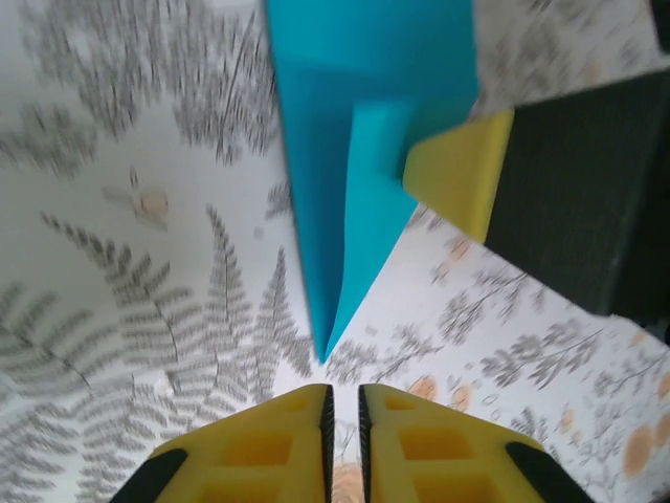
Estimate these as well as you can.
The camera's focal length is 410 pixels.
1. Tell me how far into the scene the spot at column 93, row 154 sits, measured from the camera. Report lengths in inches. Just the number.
4.4
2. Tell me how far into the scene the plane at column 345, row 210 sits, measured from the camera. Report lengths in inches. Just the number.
5.8
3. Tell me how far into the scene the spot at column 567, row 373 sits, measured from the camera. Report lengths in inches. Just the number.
9.5
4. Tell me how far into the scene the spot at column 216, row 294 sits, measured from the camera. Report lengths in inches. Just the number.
5.3
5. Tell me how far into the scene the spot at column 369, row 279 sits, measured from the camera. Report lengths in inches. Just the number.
6.3
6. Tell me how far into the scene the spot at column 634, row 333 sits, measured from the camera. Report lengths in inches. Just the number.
10.9
